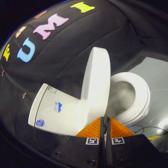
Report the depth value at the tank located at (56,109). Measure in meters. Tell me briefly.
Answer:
About 0.409m.
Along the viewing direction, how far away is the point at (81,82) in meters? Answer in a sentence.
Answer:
It's about 0.988m away.
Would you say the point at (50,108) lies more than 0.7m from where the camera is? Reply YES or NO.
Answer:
NO.
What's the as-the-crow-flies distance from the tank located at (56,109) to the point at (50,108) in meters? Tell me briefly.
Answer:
About 0.037m.
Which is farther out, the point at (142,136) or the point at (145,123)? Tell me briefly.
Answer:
The point at (145,123), by depth.
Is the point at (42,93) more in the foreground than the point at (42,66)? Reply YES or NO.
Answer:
YES.
